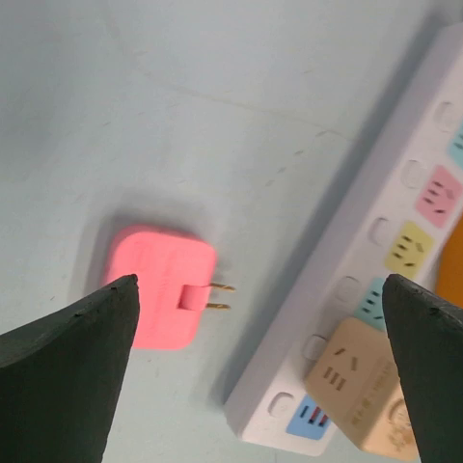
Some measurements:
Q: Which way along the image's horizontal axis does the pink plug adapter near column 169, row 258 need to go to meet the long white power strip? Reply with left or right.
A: right
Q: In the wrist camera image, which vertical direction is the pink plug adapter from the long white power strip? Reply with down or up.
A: down
